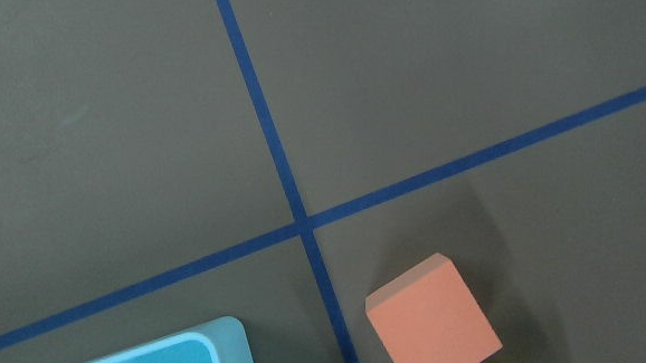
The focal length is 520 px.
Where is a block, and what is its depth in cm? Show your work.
Pixel: (431, 327)
Opposite edges: (387, 351), (473, 299)
Size in the image = sqrt((473 - 387)^2 + (351 - 299)^2) = 100 px
True size ≈ 6.3 cm
Depth = focal length * true size / size in the image = 520 * 6.3 / 100 = 32.8 cm
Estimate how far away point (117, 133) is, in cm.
41.2
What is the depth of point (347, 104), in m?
0.407
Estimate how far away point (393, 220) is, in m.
0.393
